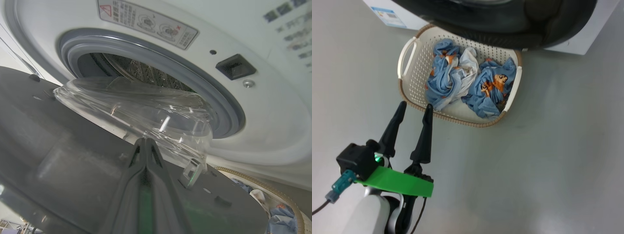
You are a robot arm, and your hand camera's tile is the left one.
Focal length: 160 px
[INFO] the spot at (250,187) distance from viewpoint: 43 cm.
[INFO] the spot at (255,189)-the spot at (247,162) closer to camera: The spot at (247,162).
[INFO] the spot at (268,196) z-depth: 40 cm.
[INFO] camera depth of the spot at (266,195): 40 cm.
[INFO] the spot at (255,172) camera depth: 39 cm.
